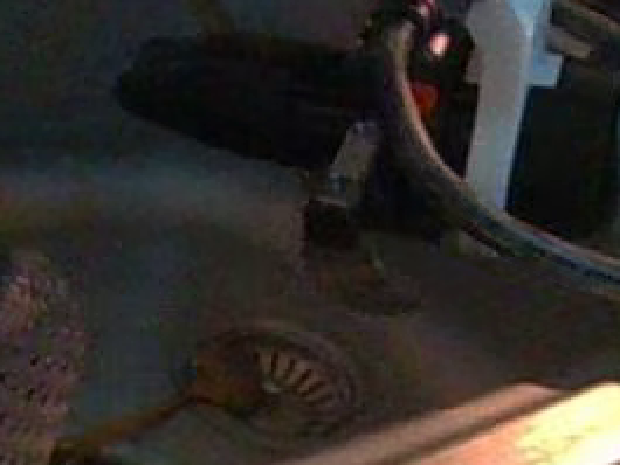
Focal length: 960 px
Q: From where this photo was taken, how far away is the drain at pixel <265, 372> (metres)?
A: 0.481 metres
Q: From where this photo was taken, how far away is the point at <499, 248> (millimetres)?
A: 185 millimetres
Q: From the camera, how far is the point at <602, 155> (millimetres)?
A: 236 millimetres
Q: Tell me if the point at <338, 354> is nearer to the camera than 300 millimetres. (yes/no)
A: no
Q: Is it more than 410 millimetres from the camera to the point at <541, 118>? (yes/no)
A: no
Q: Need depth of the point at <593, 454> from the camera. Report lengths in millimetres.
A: 193 millimetres
